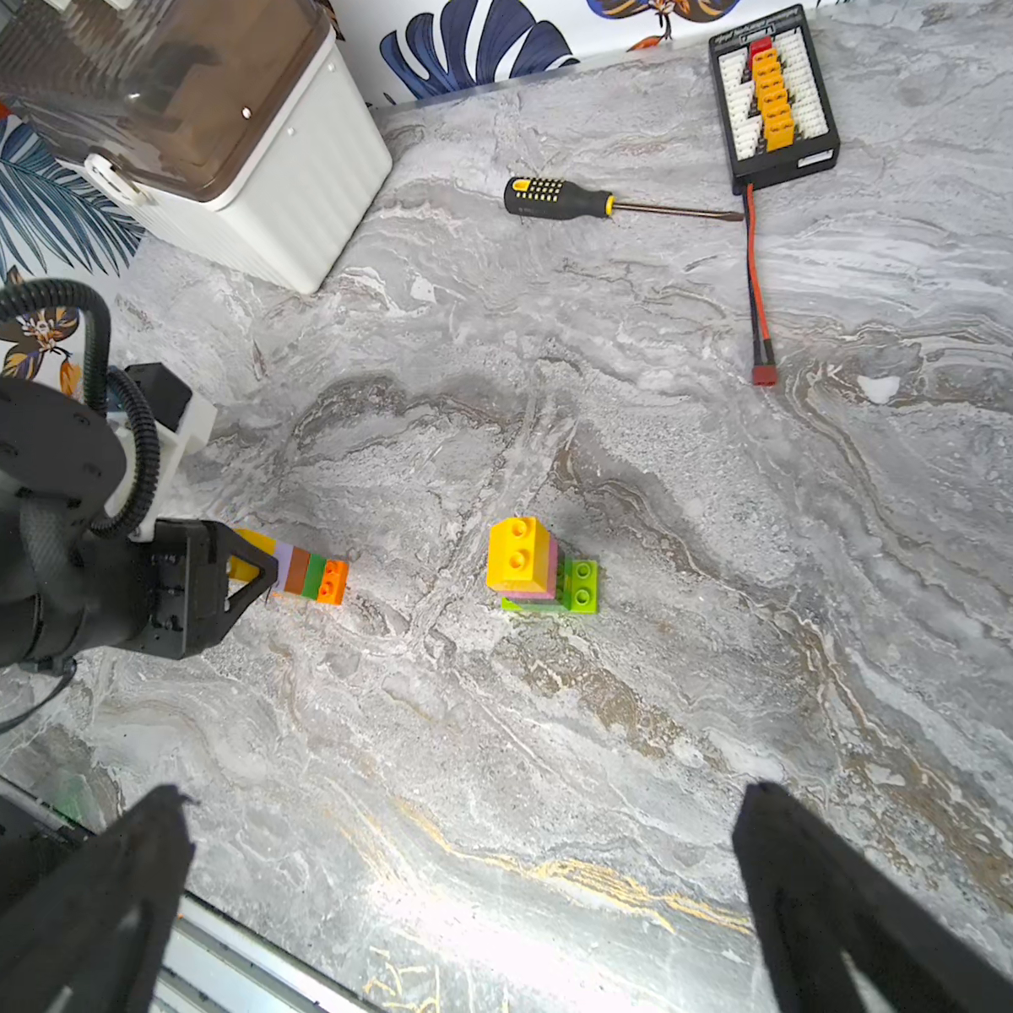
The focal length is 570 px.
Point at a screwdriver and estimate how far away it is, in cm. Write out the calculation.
Position in the image: (537, 198)
Opposite edges: (504, 193), (738, 221)
Span in pixels = √((738 − 504)² + (221 − 193)²) = 236 px
Actual span ≈ 18.9 cm
Distance = focal length × actual span / span in pixels = 570 × 18.9 / 236 = 45.6 cm
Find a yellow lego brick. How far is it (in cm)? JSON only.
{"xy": [521, 539], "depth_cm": 29.8}
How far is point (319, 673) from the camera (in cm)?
43.1
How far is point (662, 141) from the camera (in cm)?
47.8
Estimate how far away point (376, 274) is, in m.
0.561
